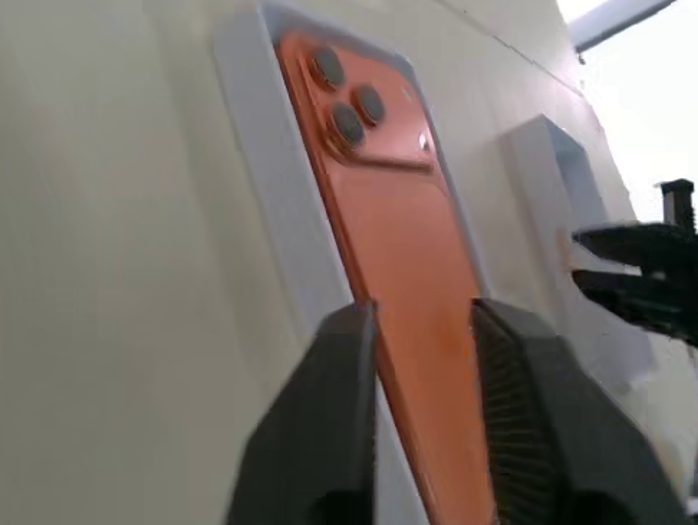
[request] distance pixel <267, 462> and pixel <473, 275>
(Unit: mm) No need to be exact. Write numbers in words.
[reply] one hundred eighty-eight millimetres
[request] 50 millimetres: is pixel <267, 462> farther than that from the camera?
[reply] yes
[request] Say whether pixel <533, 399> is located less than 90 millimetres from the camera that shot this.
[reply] yes
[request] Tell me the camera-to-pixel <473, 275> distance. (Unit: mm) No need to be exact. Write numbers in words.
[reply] two hundred forty-one millimetres
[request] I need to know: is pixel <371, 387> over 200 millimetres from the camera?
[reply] no
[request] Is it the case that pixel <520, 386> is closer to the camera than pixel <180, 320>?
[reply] yes
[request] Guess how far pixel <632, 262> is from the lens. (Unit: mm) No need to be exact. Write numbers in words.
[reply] two hundred fifty-five millimetres
